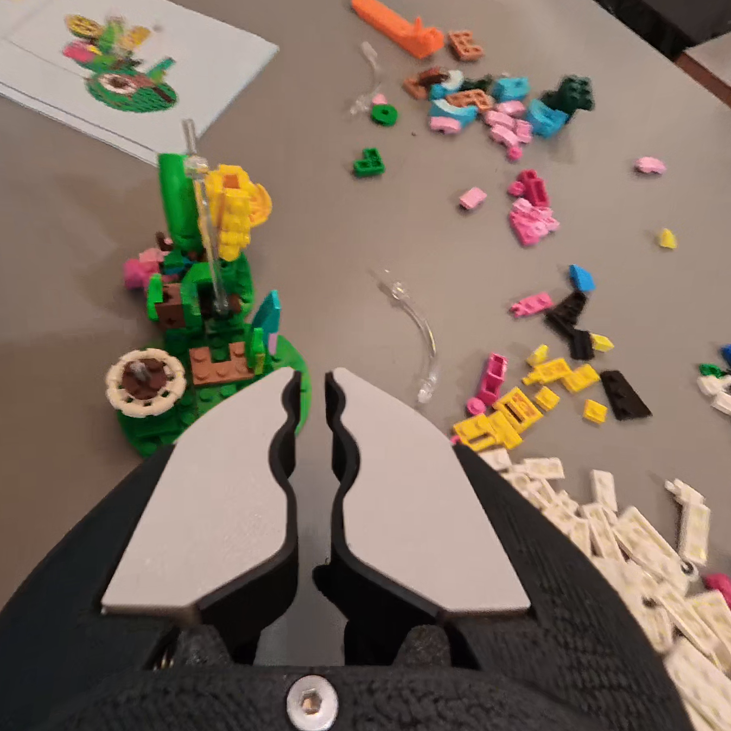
**Question:** How far off is the open instruction booklet located at (49,43) from whoever took this picture (centimetres)?
**Answer:** Maybe 25.2 cm.

**Question:** What distance separates the point at (234,468) from the camera (centimetres)?
**Answer:** Estimated at 8.5 cm.

**Question:** What's the range from the camera to the point at (544,45) (centimetres)?
**Answer:** 34.5 cm.

**Question:** Measured from the camera, is the point at (230,173) farther than the point at (540,623)? Return a boolean.
**Answer:** true

